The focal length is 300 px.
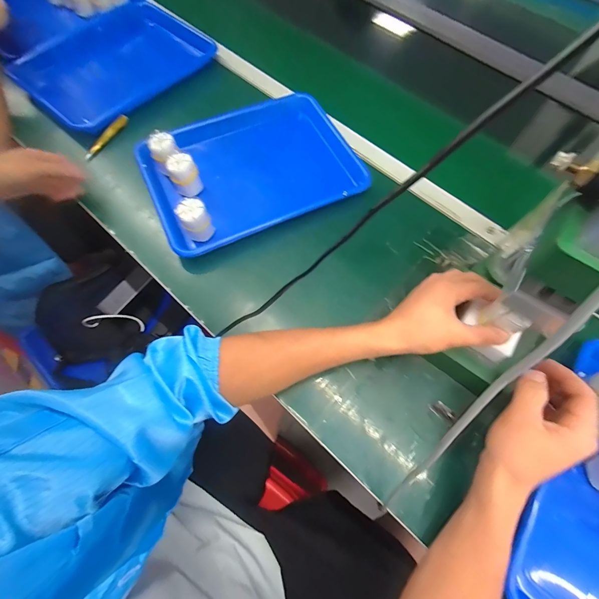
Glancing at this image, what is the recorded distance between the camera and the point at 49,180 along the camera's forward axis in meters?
0.442

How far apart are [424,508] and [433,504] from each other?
0.47 inches

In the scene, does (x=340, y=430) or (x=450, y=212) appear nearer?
(x=340, y=430)

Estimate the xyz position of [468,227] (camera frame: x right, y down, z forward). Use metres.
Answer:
(0.276, -0.118, 0.494)

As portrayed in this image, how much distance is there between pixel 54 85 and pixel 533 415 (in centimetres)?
97.3

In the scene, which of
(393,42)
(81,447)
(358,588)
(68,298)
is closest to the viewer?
(81,447)

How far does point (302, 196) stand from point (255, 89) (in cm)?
32.2

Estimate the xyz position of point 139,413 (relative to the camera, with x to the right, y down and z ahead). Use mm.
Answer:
(-135, 97, 255)

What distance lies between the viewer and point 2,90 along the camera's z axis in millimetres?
573

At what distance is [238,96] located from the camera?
689 mm

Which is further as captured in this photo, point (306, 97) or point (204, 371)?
point (306, 97)

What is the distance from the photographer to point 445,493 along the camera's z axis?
0.349 meters

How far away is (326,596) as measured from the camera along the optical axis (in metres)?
0.429

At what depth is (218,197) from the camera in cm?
55.6

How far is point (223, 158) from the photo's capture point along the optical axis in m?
0.551

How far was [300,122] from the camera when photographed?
1.840ft

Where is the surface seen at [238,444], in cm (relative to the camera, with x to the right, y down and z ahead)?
(-10.6, 25.2, 52.2)

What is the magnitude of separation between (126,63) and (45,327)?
0.616 m

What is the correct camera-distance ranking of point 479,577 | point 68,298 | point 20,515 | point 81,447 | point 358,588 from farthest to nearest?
1. point 68,298
2. point 358,588
3. point 479,577
4. point 81,447
5. point 20,515

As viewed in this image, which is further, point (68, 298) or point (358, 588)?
point (68, 298)

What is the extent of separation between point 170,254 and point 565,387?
507 millimetres

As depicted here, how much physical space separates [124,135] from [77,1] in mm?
395

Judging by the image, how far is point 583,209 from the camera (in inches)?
8.26
